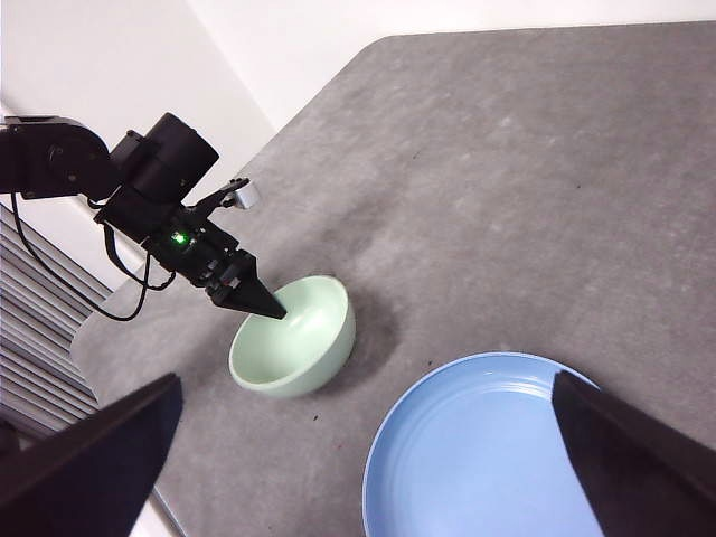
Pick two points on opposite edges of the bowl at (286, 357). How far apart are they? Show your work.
True size ≈ 12.9 cm
Edges: (244, 387), (347, 296)
Apparent size = √((347 - 244)² + (387 - 296)²) = 137 px
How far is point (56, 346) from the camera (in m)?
1.420
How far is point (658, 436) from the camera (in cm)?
8.8
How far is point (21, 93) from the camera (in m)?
1.167
